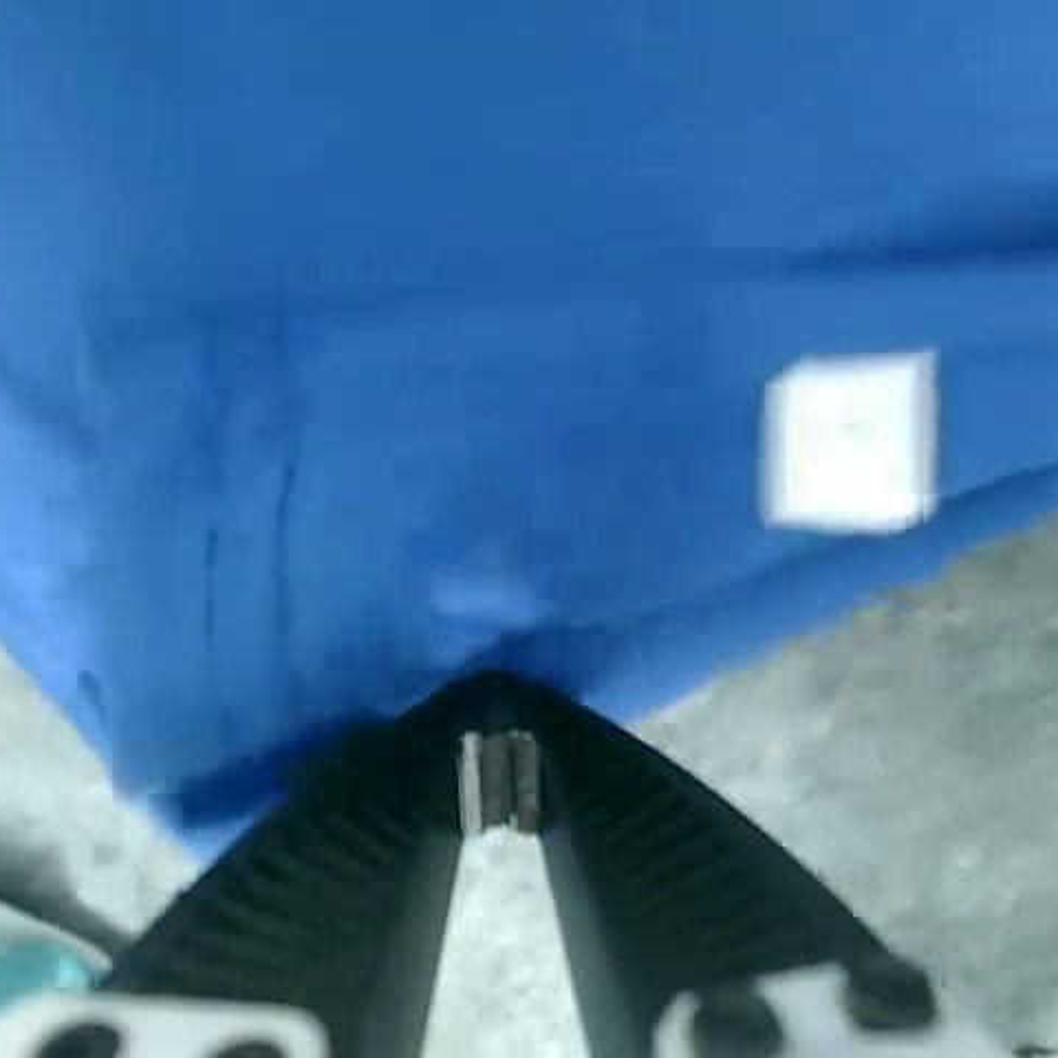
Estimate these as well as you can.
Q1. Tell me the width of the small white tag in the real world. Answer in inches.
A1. 0.9 in

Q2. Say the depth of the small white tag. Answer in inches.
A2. 4.7 in

